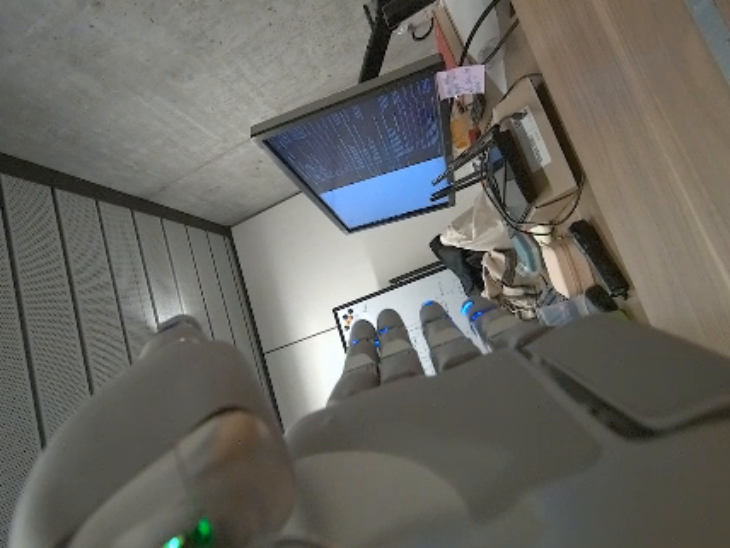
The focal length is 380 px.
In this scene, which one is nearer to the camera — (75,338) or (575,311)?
(575,311)

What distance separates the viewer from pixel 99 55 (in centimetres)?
109.6

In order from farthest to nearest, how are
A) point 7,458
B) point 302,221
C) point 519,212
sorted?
point 302,221
point 7,458
point 519,212

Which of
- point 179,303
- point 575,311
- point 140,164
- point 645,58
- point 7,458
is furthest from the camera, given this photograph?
point 179,303

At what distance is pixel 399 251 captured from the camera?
2.380m

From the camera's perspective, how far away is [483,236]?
1312 millimetres

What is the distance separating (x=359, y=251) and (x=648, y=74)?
82.88 inches

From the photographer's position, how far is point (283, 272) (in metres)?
2.516

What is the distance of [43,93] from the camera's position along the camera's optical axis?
112.7cm

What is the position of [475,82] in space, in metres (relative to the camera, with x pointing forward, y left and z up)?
(0.694, -0.188, 0.306)

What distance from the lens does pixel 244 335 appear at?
7.698 ft

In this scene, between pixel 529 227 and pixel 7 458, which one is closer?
pixel 529 227

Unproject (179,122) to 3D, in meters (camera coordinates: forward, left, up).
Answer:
(1.496, 0.766, 0.573)

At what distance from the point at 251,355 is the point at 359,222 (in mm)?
1448

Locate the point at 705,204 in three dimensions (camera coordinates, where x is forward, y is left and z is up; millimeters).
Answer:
(339, -272, 51)

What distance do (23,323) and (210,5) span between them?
44.42 inches

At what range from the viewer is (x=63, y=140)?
1.335 meters

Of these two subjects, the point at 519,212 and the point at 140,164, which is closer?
the point at 519,212

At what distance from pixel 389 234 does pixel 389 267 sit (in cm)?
18.8

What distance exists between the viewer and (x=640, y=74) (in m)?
0.358

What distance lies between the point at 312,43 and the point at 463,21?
64.8cm

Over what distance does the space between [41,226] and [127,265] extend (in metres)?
0.377

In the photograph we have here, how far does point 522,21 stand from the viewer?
1.827 ft
